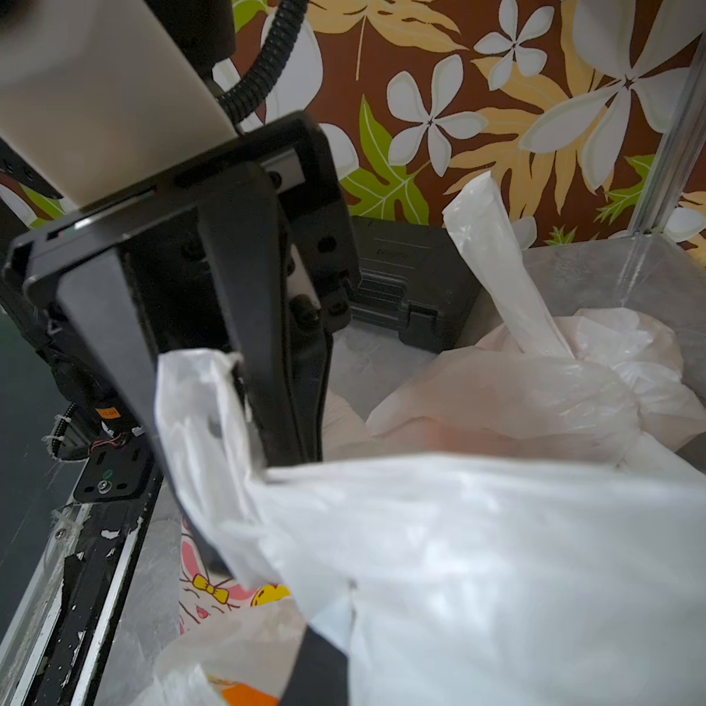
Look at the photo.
### So is the black case at 416,292 left of the fingers, or right of them?
Right.

### Does the TCP fall short of the black case at 416,292 after 28 cm along its heading?
Yes.

